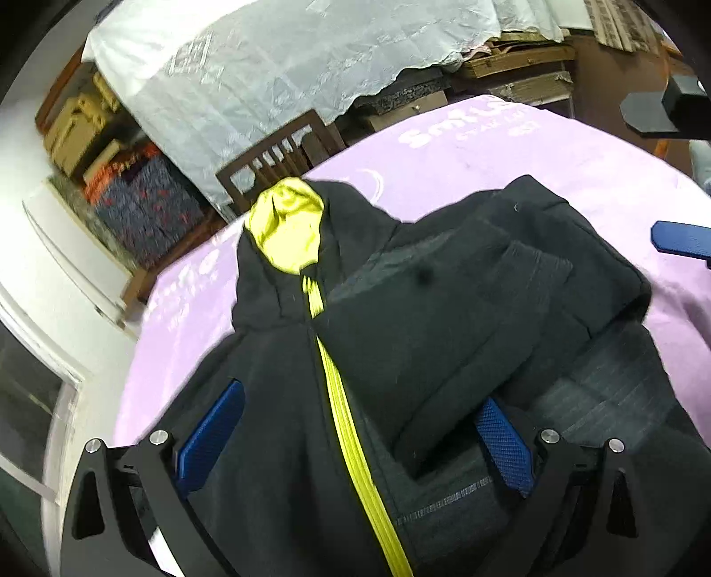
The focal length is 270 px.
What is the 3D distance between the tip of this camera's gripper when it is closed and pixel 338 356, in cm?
2.0

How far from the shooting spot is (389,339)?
0.423ft

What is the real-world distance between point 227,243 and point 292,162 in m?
0.434

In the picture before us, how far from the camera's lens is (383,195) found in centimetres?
29.6

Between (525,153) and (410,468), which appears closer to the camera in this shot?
(410,468)

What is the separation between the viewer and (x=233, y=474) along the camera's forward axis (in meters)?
0.136

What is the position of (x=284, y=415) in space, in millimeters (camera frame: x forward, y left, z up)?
(156, 45, -70)

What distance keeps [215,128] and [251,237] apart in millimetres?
719

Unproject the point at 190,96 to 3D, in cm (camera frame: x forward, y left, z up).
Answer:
(58.5, 55.5, 68.8)

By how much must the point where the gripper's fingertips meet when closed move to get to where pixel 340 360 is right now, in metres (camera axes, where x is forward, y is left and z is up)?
(0.015, 0.009, 0.004)

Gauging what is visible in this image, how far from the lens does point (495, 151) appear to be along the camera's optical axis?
259mm

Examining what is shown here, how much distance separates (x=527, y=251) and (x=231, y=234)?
1.533 feet

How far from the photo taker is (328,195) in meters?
0.289

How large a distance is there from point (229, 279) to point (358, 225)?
204mm

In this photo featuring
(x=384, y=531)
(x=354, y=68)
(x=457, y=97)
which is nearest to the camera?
(x=384, y=531)

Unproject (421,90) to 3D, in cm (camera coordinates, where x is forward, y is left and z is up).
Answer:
(79.6, -25.0, 81.5)

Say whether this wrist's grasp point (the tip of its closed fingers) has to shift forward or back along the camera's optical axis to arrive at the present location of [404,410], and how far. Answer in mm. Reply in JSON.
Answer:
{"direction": "back", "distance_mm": 22}

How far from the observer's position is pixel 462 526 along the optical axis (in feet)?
0.256

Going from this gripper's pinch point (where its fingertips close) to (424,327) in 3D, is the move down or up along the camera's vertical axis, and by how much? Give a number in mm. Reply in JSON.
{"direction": "up", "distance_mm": 23}

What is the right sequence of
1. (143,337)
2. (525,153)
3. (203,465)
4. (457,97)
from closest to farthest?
(203,465) → (525,153) → (143,337) → (457,97)

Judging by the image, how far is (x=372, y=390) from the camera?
0.121 meters

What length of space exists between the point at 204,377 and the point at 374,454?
0.185 m

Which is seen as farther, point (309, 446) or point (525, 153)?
point (525, 153)

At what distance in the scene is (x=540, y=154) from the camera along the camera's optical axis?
0.221 m

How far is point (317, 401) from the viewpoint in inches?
6.11

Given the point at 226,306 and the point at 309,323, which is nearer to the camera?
the point at 309,323

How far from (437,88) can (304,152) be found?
605 mm
